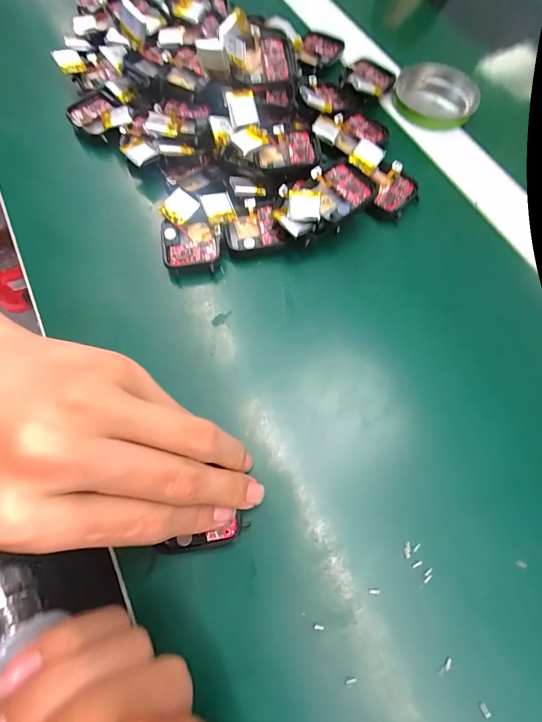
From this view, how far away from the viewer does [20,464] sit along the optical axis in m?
0.101

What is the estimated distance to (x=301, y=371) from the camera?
24.46 inches

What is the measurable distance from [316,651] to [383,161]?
293mm

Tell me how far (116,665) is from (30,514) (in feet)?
0.198

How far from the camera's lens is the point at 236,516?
166mm

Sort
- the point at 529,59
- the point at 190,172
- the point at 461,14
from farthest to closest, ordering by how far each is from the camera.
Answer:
the point at 529,59, the point at 461,14, the point at 190,172

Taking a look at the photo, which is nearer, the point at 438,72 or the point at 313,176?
the point at 313,176

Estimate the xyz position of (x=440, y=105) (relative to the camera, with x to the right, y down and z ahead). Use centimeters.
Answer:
(14.3, -21.7, 29.5)

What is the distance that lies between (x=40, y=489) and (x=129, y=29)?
12.07 inches

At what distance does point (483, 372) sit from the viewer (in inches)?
22.05

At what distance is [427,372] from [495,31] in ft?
4.420

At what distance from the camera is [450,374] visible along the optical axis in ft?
1.894

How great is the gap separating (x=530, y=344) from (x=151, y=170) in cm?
57.0

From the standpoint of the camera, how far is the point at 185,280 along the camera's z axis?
8.97 inches

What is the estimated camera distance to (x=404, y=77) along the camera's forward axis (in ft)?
0.945

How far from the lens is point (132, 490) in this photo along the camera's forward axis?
4.75 inches

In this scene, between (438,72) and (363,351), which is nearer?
(438,72)

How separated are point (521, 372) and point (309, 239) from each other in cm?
49.9

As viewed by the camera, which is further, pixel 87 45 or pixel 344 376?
pixel 344 376

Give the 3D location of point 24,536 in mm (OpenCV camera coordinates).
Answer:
(-72, 51, 102)

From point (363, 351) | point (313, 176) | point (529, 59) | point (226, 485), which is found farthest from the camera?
point (529, 59)

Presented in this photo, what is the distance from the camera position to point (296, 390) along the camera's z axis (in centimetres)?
63.5

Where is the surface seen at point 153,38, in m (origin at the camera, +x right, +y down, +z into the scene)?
(-0.088, -0.241, 0.260)
